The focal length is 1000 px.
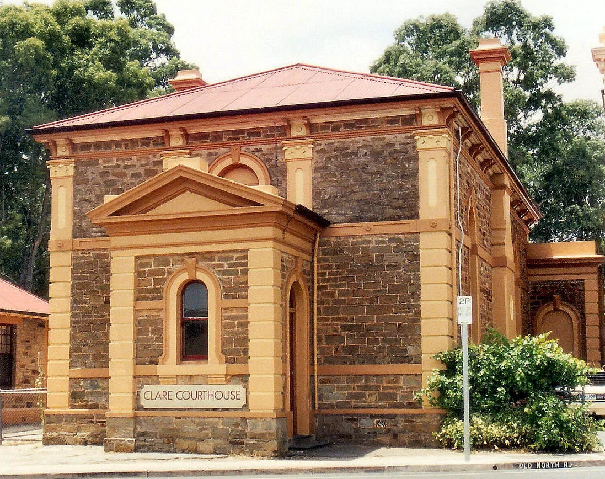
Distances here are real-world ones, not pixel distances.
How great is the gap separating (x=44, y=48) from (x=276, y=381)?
22.6 m

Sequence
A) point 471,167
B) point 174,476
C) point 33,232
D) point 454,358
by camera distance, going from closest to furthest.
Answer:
point 174,476 → point 454,358 → point 471,167 → point 33,232

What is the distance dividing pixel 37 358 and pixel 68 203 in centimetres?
867

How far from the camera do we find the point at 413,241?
1892 cm

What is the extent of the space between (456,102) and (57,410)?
9.93 meters

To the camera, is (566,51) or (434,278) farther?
(566,51)

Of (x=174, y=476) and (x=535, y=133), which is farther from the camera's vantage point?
(x=535, y=133)

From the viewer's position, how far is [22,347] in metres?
27.4

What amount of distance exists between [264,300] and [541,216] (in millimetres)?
19089

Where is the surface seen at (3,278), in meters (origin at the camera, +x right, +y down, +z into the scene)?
(-11.51, 1.52, 38.43)

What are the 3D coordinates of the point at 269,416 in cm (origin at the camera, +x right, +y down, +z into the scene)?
(-55, 298, 1677)

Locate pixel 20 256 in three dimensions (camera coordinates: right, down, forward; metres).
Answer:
(-10.95, 0.68, 38.78)

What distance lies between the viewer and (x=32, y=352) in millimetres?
27857

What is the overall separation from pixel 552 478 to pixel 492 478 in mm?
859

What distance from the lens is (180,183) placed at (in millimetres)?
17843

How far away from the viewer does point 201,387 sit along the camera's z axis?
17.3 metres

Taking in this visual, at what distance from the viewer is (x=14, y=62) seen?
35.1m

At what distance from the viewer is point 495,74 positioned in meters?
29.1

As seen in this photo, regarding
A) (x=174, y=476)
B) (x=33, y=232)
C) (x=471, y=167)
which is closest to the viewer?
(x=174, y=476)

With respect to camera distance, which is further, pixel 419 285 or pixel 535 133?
pixel 535 133

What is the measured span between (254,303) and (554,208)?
2796cm

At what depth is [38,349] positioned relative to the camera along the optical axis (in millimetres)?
28185

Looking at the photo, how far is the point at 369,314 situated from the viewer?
19000mm
